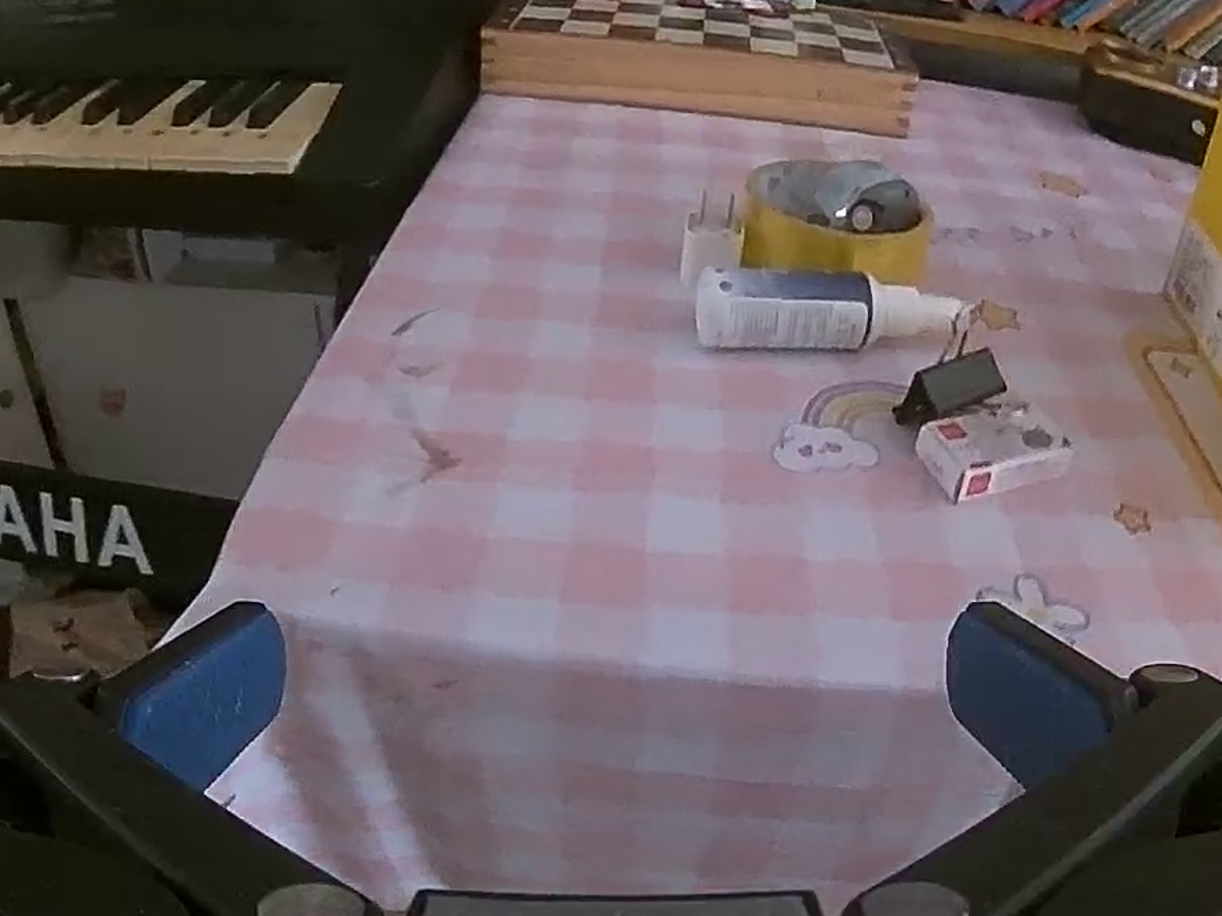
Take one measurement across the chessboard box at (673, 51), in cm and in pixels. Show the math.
Physical span ≈ 28.1 cm
Edges: (484, 31), (914, 77)
Span in the image = √((914 − 484)² + (77 − 31)²) = 432 px
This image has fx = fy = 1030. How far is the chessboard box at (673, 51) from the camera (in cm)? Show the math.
Depth = focal length × physical span ÷ span in the image = 1030 × 28.1 ÷ 432 = 67.0 cm
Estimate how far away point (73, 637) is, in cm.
98.2
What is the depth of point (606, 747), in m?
0.314
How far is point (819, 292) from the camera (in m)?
0.419
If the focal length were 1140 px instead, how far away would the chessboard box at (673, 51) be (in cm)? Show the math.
Depth = focal length × physical span ÷ span in the image = 1140 × 28.1 ÷ 432 = 74.2 cm
